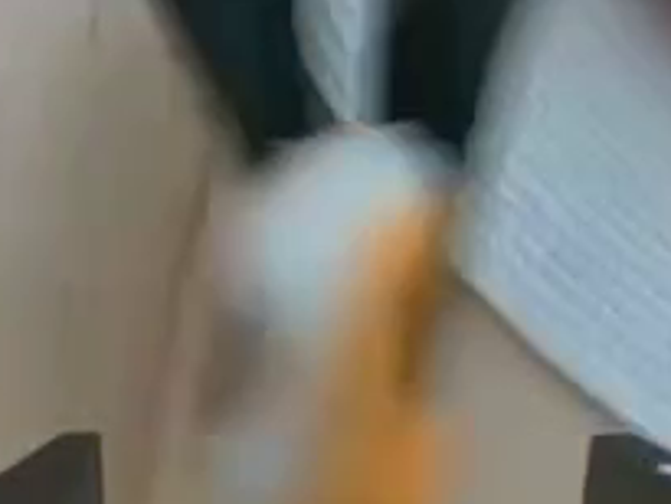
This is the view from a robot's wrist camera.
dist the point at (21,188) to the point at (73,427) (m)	0.049
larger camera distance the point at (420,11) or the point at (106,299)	point at (106,299)
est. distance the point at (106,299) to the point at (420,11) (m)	0.088
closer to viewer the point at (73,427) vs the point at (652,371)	point at (73,427)
